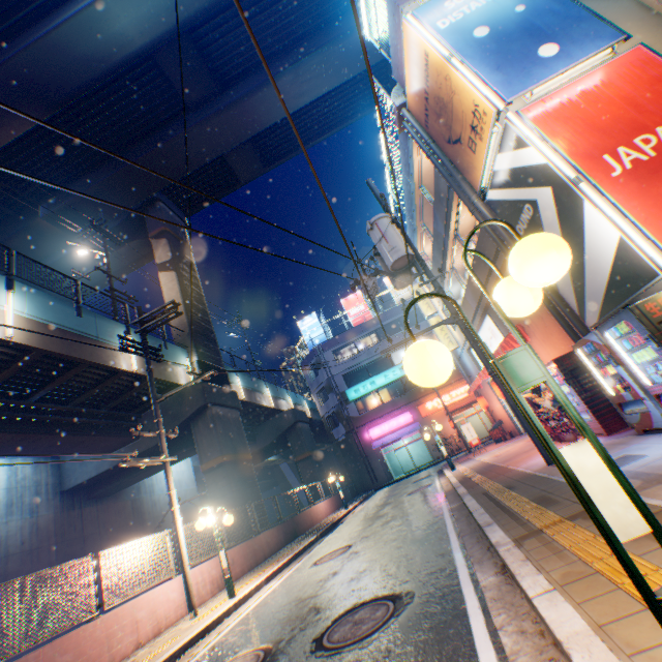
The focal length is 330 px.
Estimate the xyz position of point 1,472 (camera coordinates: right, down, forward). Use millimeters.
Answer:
(-16236, 6958, 16312)

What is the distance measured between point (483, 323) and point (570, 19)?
10.7 m

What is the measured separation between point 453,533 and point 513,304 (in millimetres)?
6233

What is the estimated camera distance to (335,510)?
78.8 feet

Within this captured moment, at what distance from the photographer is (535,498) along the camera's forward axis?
5.57m

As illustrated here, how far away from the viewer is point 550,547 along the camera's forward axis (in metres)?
3.57

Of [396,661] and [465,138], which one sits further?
[465,138]

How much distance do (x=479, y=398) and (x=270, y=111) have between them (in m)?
23.2

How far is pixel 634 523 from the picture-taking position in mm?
1475

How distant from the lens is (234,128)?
22359mm

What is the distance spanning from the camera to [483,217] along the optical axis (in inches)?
405

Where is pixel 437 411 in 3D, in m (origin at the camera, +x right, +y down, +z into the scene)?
(10.41, 7.87, 32.50)

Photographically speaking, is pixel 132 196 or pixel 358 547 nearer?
pixel 358 547

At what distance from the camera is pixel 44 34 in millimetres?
15484

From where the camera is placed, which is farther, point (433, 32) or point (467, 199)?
point (467, 199)

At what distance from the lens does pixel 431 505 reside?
34.6ft

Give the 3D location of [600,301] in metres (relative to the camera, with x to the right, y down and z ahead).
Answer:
(5.62, -0.61, 6.90)

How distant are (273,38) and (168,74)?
6749 mm

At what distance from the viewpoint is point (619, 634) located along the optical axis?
204 centimetres

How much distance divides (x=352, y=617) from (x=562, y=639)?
11.3ft

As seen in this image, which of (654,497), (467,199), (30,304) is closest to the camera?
(654,497)

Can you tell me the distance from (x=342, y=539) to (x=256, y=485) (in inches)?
340

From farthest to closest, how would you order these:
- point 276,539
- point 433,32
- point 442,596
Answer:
1. point 276,539
2. point 433,32
3. point 442,596
